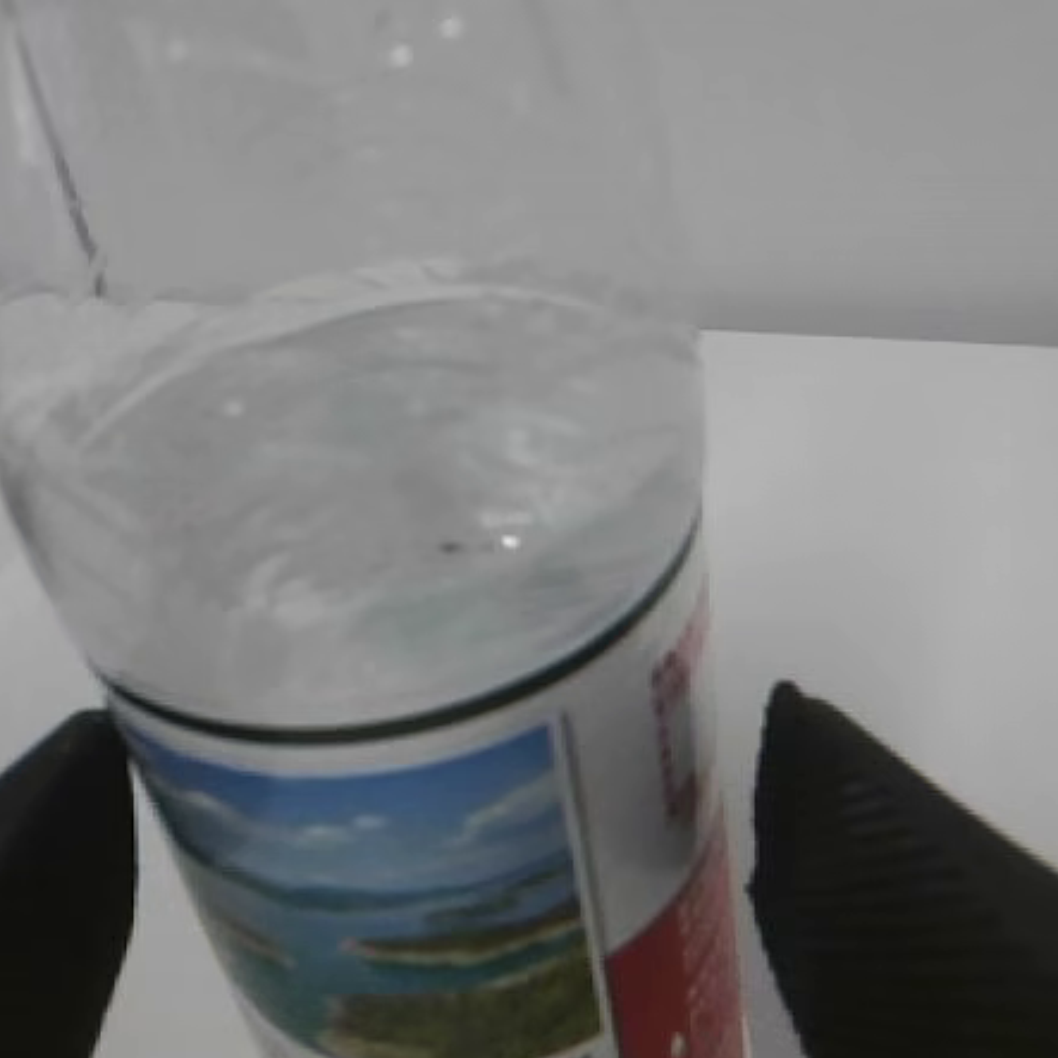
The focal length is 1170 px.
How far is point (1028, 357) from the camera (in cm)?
35.4
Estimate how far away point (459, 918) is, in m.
0.105
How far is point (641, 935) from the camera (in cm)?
11.7
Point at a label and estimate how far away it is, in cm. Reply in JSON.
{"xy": [469, 913], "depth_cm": 10.5}
